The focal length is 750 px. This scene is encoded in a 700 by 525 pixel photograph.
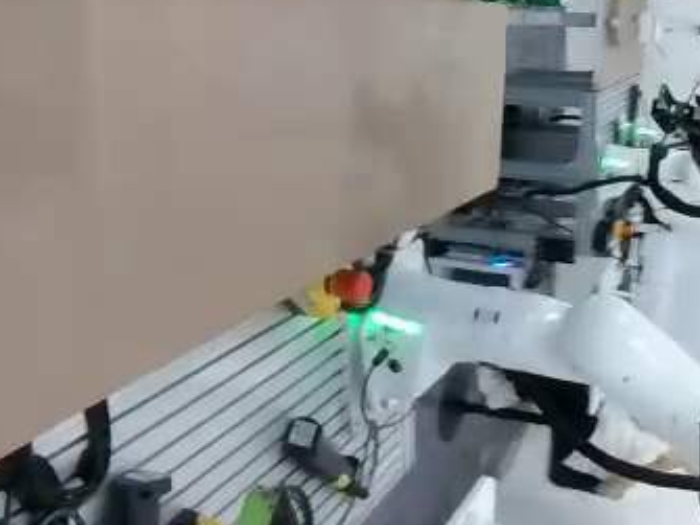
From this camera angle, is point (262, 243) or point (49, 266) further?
point (262, 243)

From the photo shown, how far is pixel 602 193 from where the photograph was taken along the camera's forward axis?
293.1cm

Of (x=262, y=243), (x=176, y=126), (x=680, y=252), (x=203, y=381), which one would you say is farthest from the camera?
(x=680, y=252)

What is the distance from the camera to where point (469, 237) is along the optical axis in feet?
10.376

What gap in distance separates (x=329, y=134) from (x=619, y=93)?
2.506 m

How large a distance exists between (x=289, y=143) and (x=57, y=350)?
28.2 centimetres

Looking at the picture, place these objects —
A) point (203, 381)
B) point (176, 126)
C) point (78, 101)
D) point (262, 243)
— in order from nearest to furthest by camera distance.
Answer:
point (78, 101), point (176, 126), point (262, 243), point (203, 381)

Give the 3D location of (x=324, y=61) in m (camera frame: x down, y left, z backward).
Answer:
(-0.184, 0.027, -0.681)

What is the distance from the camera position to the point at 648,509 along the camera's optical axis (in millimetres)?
3236

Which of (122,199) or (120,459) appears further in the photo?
(120,459)

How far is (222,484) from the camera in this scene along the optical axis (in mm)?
869

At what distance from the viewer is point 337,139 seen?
2.370 feet

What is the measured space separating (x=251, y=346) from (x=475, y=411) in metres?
2.962

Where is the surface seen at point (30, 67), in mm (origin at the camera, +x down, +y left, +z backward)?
(-108, 186, -400)

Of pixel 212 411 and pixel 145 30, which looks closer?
pixel 145 30

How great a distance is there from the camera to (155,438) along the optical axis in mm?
753

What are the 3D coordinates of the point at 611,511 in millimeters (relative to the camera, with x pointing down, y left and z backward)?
(1200, -1209, -3310)

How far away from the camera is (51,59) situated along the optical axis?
41.1cm

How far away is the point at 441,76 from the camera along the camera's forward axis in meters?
0.929

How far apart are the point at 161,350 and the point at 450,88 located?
1.848 ft

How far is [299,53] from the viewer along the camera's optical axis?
25.17 inches

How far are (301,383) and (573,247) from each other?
2.115 meters

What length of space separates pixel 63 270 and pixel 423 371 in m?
0.781
